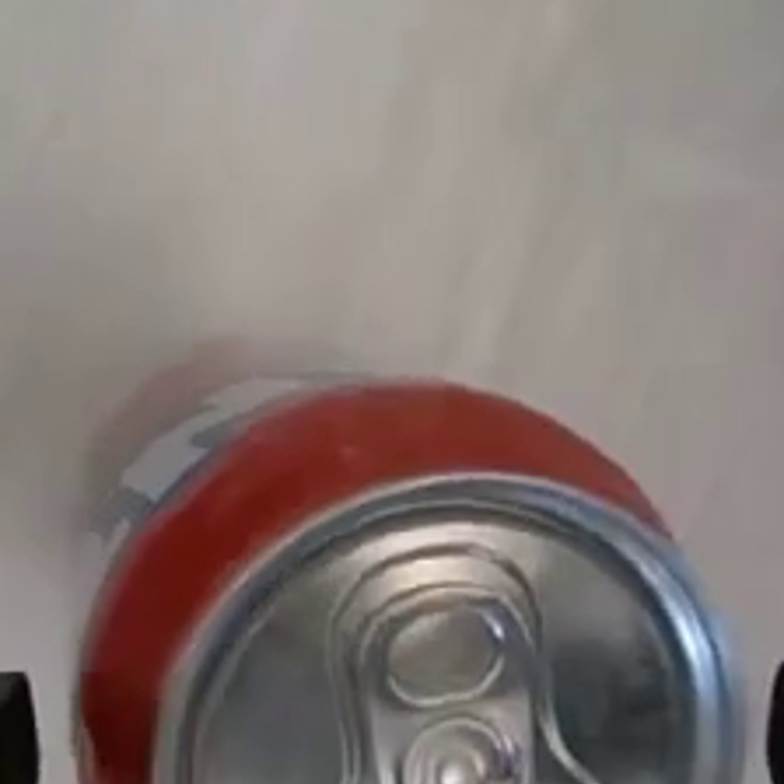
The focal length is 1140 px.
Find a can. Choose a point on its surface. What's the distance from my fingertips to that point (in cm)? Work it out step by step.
Where the fingertips would meet: at (412, 738), depth ≈ 10.9 cm
Can: at (411, 705), depth ≈ 10.1 cm
Ahead = object depth - fingertip depth = 10.1 - 10.9 = -0.8 cm
Right of the fingertips ≈ -0.1 cm
Down from the fingertips ≈ -0.4 cm
Total distance = √(ahead² + right² + down²) = √((-0.8)² + (-0.1)² + (-0.4)²) = 0.9 cm
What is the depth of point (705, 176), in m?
0.22
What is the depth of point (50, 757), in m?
0.22
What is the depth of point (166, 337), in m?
0.21
